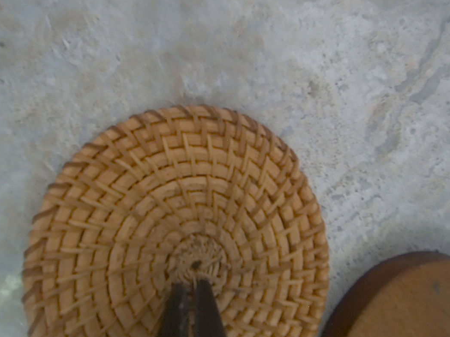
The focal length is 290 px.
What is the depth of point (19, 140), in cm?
9.3
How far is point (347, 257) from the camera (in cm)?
11.4
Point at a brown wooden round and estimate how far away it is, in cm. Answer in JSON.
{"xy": [431, 320], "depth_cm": 11.0}
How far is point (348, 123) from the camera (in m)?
0.116
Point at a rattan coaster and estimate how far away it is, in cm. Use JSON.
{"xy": [182, 199], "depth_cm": 9.6}
